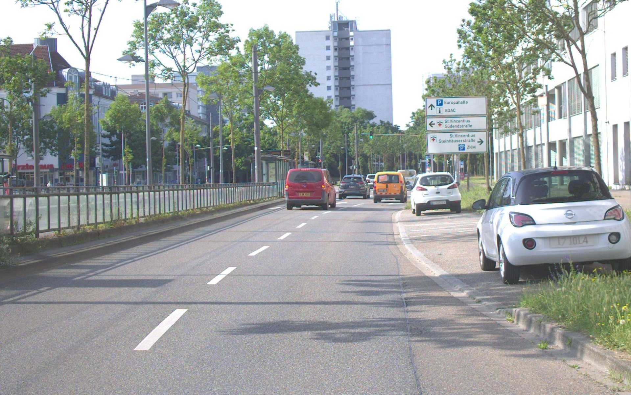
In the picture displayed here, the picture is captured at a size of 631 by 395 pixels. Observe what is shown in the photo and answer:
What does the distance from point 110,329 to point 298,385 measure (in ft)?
11.2

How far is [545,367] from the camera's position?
873cm

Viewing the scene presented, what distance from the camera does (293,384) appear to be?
8155 mm

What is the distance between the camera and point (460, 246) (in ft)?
72.5

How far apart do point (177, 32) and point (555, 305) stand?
28013 mm

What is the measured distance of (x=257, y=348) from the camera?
993 cm

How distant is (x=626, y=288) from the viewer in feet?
33.7

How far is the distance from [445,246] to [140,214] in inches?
356

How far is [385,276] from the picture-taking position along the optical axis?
55.1ft

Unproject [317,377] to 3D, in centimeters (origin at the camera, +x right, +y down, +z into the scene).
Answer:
(3, 136, 842)

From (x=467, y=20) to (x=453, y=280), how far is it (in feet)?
86.1

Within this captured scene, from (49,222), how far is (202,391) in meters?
13.6

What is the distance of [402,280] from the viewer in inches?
625

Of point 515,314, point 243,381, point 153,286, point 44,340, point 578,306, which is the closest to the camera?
point 243,381

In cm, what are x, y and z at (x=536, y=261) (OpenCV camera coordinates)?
(282, 86, 1423)

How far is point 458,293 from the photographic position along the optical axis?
1416cm

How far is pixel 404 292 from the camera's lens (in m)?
14.3

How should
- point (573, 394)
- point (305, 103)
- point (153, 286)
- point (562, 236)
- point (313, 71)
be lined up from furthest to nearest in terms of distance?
1. point (305, 103)
2. point (313, 71)
3. point (153, 286)
4. point (562, 236)
5. point (573, 394)

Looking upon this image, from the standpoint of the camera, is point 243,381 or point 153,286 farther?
point 153,286

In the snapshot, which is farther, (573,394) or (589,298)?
(589,298)

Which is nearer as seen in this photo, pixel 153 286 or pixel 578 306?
pixel 578 306

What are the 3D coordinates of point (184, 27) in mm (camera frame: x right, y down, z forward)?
(-4313, -5521, 37781)

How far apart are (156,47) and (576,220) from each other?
19.6 metres
